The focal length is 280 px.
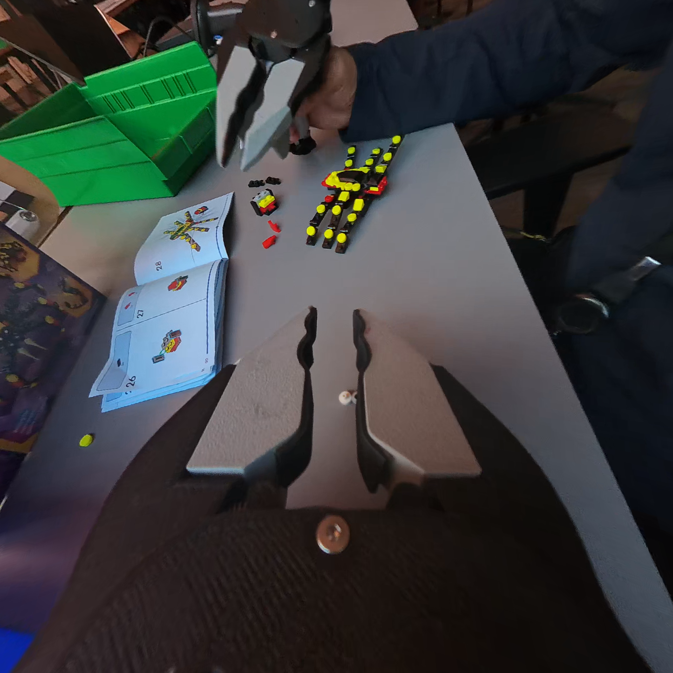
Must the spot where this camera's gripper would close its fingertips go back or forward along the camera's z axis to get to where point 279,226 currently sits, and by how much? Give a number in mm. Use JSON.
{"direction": "forward", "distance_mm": 143}

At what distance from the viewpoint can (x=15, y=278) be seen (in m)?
0.225

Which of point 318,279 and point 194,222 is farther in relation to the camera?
point 194,222

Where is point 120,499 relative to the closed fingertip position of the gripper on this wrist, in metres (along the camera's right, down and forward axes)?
(-0.044, 0.049, -0.094)

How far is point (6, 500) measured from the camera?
0.201m

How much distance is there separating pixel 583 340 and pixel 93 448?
35.2 centimetres

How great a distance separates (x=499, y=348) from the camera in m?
0.173

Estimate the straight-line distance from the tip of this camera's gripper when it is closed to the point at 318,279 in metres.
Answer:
0.096

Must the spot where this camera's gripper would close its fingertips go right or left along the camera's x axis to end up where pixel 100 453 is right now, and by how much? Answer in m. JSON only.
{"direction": "left", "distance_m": 0.169}

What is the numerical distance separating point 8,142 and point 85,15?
11.545 ft

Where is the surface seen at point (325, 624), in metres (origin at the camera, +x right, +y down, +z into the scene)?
(-0.002, 0.041, 0.040)

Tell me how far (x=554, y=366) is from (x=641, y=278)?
0.069m

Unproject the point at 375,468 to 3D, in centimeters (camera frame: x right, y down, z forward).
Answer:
(1.0, 3.4, 7.3)

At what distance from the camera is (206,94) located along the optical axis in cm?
44.2

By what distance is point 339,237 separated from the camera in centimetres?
24.7

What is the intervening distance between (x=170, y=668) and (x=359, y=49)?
1.422 feet

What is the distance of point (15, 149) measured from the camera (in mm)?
374

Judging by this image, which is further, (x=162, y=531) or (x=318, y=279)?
(x=318, y=279)

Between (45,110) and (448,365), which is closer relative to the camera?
(448,365)

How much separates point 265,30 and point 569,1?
0.914 feet

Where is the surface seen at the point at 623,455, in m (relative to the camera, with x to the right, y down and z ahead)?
(0.179, 0.074, 0.176)

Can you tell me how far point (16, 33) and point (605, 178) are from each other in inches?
73.05

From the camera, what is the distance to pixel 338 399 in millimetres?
181

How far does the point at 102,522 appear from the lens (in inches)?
2.16

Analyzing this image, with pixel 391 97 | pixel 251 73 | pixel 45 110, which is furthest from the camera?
pixel 45 110

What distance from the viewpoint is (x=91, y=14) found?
2362 mm

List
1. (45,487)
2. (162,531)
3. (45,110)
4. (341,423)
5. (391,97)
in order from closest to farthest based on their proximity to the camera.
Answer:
1. (162,531)
2. (341,423)
3. (45,487)
4. (391,97)
5. (45,110)
